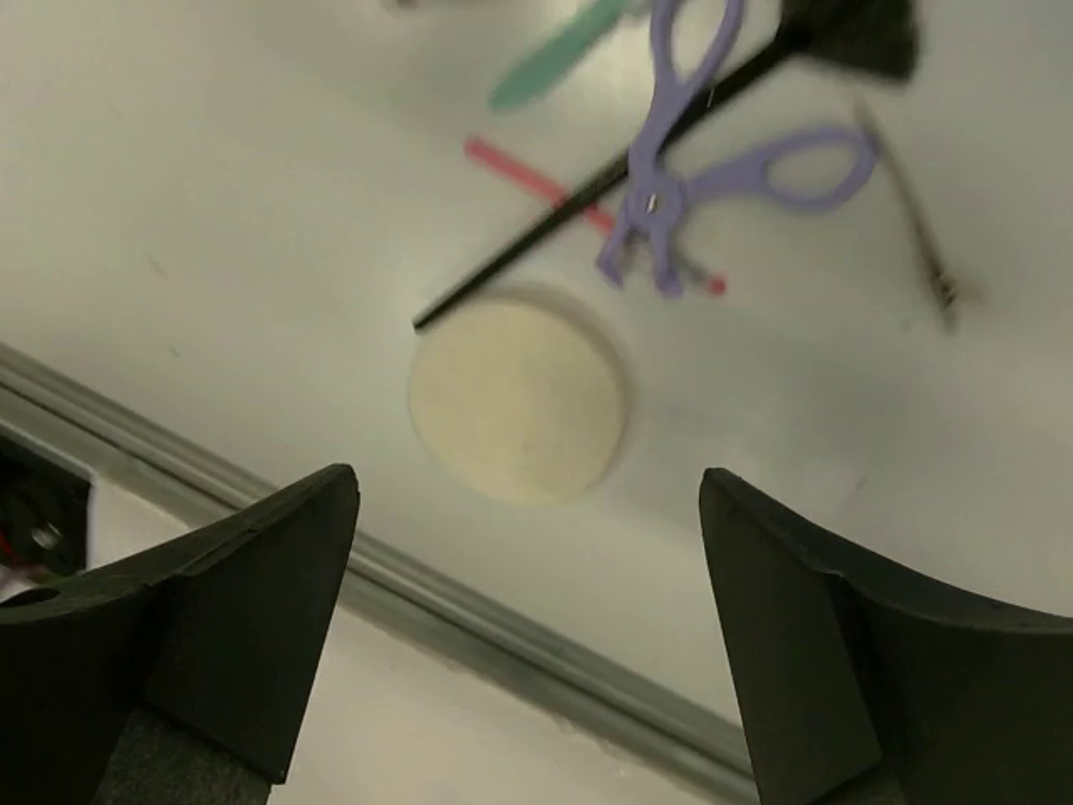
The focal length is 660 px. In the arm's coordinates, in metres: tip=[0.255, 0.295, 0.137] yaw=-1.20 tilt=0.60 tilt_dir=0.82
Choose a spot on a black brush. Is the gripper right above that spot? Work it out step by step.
Black brush: pixel (505, 255)
Spot straight below the gripper: (620, 358)
Offset right in the image ~ -0.041 m
Offset up in the image ~ 0.037 m
Image right, in the arm's axes = (cos(yaw), sin(yaw)) = (cos(-1.20), sin(-1.20)) = (0.362, -0.932)
Image up, in the arm's axes = (-sin(yaw), cos(yaw)) = (0.932, 0.362)
Move = offset right * image right + offset up * image up = -0.041 * (0.362, -0.932) + 0.037 * (0.932, 0.362) = (0.020, 0.052) m
Goal = tip + move = (0.255, 0.295) + (0.020, 0.052) = (0.275, 0.347) m
Length of the move = sqrt(0.020**2 + 0.052**2) = 0.056 m
Lined up (within 0.02 m)? 0.056 >= 0.02, so no
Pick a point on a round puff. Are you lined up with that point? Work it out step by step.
Round puff: pixel (517, 401)
Spot straight below the gripper: (620, 358)
Offset right in the image ~ -0.038 m
Offset up in the image ~ -0.018 m
Image right, in the arm's axes = (cos(yaw), sin(yaw)) = (cos(-1.20), sin(-1.20)) = (0.362, -0.932)
Image up, in the arm's axes = (-sin(yaw), cos(yaw)) = (0.932, 0.362)
Move = offset right * image right + offset up * image up = -0.038 * (0.362, -0.932) + (-0.018) * (0.932, 0.362) = (-0.031, 0.029) m
Goal = tip + move = (0.255, 0.295) + (-0.031, 0.029) = (0.224, 0.324) m
Length of the move = sqrt((-0.031)**2 + 0.029**2) = 0.042 m
Lined up (within 0.02 m)? 0.042 >= 0.02, so no
